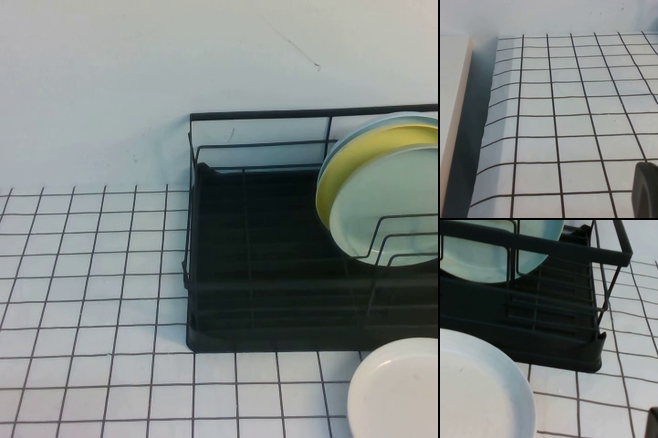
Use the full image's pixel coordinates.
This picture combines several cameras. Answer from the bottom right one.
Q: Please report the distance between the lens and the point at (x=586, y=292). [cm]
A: 46.6 centimetres
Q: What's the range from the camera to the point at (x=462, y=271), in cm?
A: 41.2 centimetres
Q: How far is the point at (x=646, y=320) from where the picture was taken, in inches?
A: 18.3 inches
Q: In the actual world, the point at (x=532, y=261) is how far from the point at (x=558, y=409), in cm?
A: 19.0 centimetres
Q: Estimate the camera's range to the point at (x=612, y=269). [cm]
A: 55.0 centimetres
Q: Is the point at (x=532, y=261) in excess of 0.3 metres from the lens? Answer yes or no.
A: Yes
